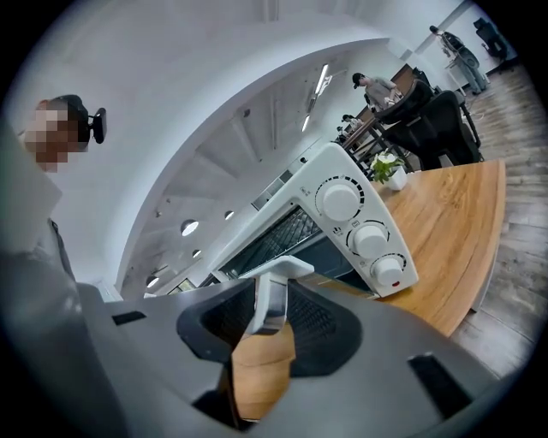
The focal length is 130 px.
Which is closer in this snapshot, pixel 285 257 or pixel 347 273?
pixel 285 257

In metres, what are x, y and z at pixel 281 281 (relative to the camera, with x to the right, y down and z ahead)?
(0.007, 0.056, 0.107)

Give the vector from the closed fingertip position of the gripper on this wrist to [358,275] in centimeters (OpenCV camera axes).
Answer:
(16.5, 5.4, 9.7)

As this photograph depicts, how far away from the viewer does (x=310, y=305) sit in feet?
0.257

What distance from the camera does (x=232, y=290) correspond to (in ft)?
0.270

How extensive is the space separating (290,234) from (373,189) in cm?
38.5

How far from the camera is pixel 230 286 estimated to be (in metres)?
0.087

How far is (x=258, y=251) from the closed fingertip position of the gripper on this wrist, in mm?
372

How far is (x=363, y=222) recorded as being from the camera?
0.133 meters

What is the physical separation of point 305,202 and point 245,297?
4.75 inches

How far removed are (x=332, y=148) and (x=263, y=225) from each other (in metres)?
0.142

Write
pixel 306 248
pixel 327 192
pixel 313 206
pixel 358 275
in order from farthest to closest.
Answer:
1. pixel 306 248
2. pixel 358 275
3. pixel 313 206
4. pixel 327 192

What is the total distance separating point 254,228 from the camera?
21.0cm

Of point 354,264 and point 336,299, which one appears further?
point 354,264

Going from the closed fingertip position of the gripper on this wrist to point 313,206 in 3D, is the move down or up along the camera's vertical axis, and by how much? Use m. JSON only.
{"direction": "up", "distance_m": 0.066}

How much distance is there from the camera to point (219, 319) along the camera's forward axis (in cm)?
6.7

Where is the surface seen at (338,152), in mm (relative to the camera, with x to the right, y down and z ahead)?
(67, -66, 116)

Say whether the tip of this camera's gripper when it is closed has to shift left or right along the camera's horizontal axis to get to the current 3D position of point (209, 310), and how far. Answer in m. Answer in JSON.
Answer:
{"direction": "left", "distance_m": 0.029}

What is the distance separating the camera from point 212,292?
2.95 inches

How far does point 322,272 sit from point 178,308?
0.288 meters

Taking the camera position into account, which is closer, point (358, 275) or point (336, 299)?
point (336, 299)

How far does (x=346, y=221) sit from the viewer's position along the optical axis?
142 millimetres

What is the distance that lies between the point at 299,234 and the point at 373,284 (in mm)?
319

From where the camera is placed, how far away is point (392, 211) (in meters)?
0.326

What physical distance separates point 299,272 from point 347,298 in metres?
0.044

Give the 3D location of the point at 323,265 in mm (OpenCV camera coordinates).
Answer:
(122, 118, 293)

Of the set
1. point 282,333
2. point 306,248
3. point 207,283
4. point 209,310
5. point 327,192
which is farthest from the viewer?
point 207,283
